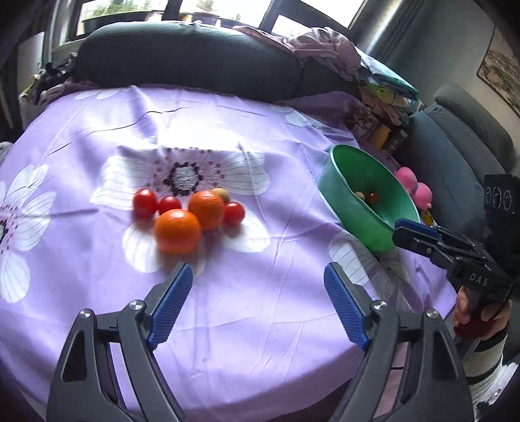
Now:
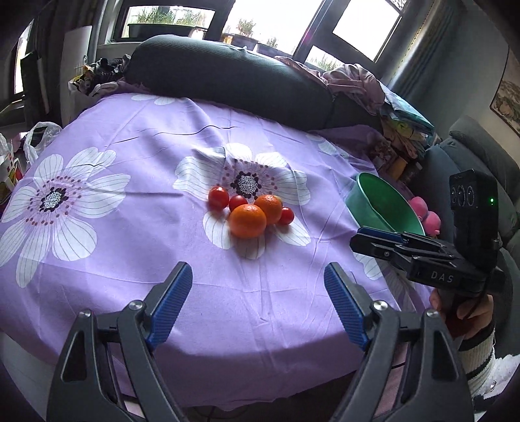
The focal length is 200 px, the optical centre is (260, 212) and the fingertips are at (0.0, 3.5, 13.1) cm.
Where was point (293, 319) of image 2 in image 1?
[239, 365]
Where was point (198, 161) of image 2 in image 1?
[125, 159]
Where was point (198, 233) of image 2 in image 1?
[115, 258]
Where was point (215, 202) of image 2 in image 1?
[140, 210]
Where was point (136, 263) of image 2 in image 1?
[59, 302]
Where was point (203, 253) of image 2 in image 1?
[121, 283]
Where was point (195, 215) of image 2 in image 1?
[111, 233]
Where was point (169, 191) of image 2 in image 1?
[86, 207]
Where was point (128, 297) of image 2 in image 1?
[57, 341]
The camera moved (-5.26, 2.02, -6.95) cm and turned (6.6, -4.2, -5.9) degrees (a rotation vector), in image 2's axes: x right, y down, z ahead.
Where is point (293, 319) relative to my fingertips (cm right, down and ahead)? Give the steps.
Same point in image 1: (239, 365)
Lens distortion: too large to triangulate
Depth ≈ 17.3 cm
Right of the camera ≈ 3.2 cm
Down from the camera ≈ 10.5 cm
From the fingertips = (right, down, depth) − fingertips = (3.2, 10.5, 17.3) − (0.0, 3.5, 13.1) = (3.2, 7.0, 4.2) cm
Between the fingers? no
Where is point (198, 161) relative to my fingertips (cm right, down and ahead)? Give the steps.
Same point in image 1: (125, 159)
Lens distortion: too large to triangulate
Depth ≈ 29.2 cm
Right of the camera ≈ -9.6 cm
Down from the camera ≈ -8.0 cm
From the fingertips = (right, down, depth) − fingertips = (-9.6, -8.0, 29.2) − (0.0, 3.5, 13.1) = (-9.6, -11.5, 16.1) cm
Between the fingers? no
